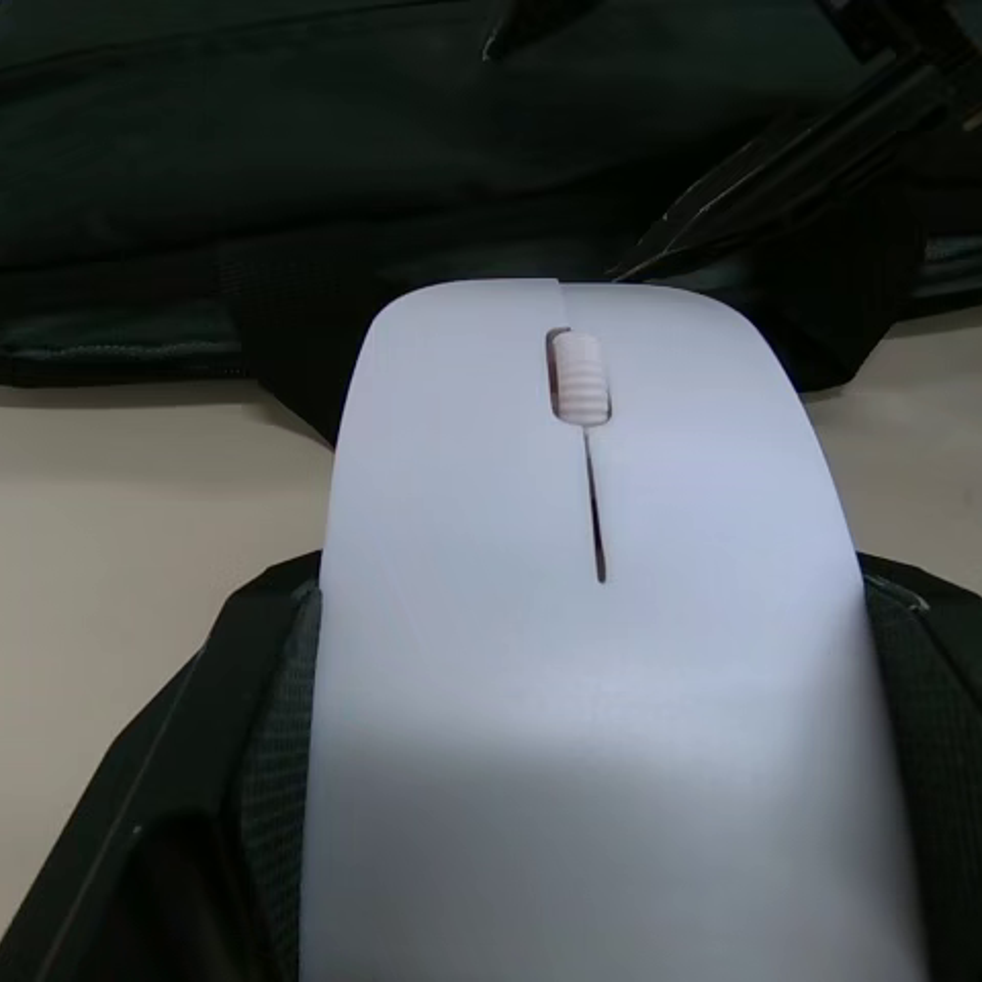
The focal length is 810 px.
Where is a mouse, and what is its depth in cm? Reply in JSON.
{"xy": [600, 757], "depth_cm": 7.2}
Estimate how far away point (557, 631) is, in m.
0.078
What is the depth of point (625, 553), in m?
0.084
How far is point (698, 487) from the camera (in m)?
0.090
